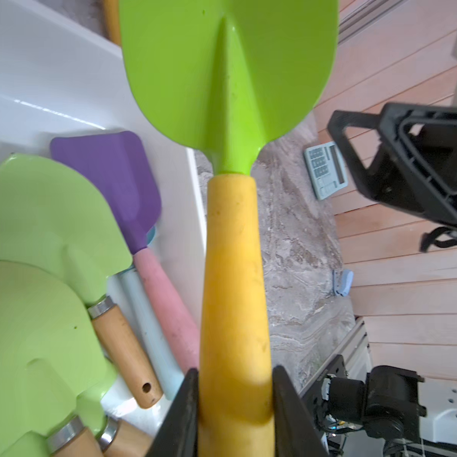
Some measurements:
If the topmost green shovel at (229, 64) is struck on the side facing toward the wooden handle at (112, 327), which way does it get knocked from the camera's view, right or left?
right
Assuming the topmost green shovel and the wooden handle were identical in real size, which would cover fewer pixels, the wooden handle or the topmost green shovel?
the wooden handle
If a pointer landed on the topmost green shovel when it was meant for the wooden handle, which direction would correct it, left or right?
left
Pulled directly away from the camera, would the wooden handle lead the way ahead of the topmost green shovel?
yes
If a horizontal line sweeps up the photo from its bottom edge, which would it touch first, the wooden handle or the topmost green shovel?
the wooden handle
